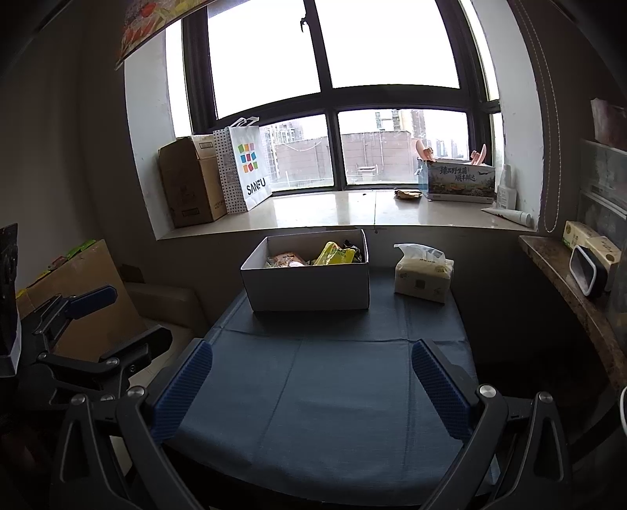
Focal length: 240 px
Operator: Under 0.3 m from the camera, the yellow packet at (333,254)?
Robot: No.
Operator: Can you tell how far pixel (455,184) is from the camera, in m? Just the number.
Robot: 0.774
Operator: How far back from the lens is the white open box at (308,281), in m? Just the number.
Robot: 0.529
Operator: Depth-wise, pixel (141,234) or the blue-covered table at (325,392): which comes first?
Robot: blue-covered table at (325,392)
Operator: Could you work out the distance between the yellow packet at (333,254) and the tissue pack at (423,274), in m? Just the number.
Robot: 0.222
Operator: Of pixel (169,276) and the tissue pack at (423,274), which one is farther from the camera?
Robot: pixel (169,276)
